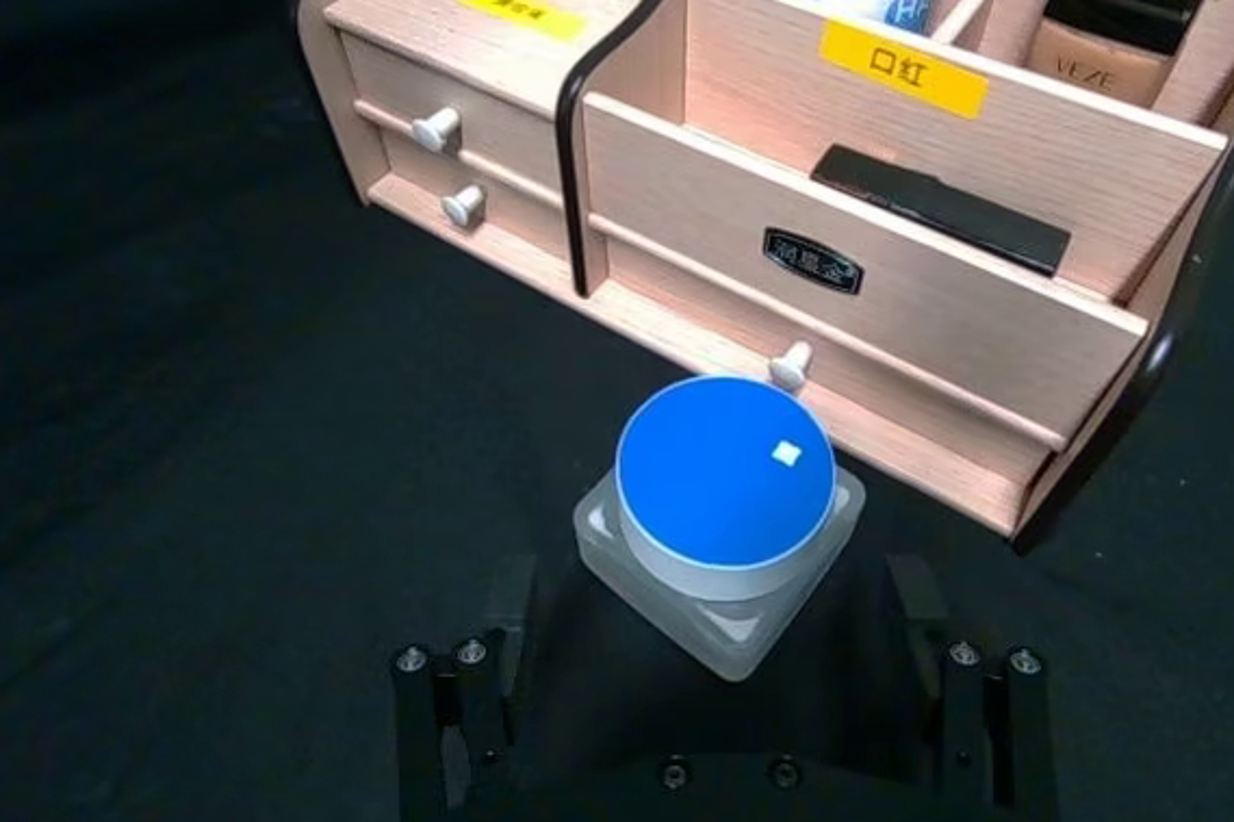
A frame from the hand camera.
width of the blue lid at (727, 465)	5.2 cm
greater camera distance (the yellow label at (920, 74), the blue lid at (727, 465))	the yellow label
